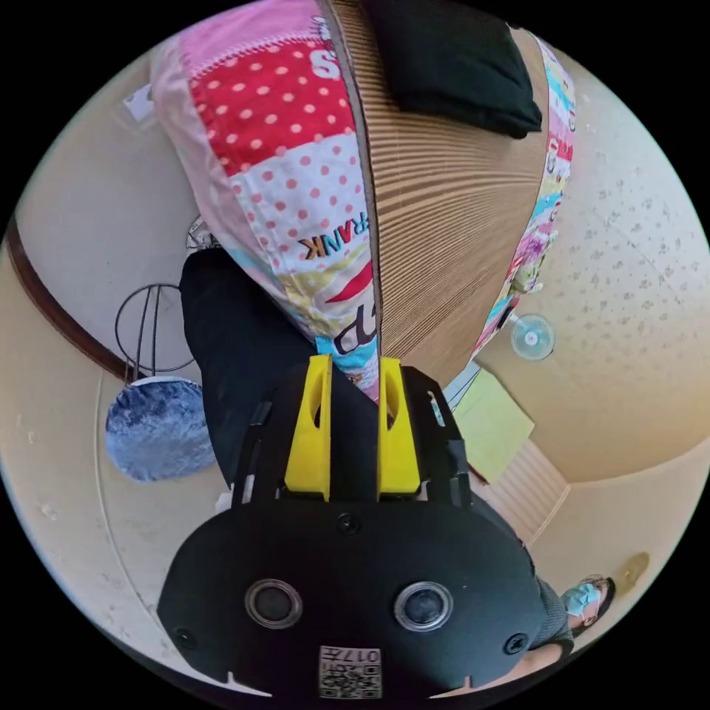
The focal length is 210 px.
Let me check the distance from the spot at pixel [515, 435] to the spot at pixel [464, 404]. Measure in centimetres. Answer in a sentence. I'd say 84.9 cm.
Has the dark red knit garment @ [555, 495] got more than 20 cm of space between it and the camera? No dark red knit garment in view, so I can't say.
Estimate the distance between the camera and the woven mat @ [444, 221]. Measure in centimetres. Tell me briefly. 32.2 cm, roughly.
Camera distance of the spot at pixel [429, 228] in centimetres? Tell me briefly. Depth: 30.8 cm.
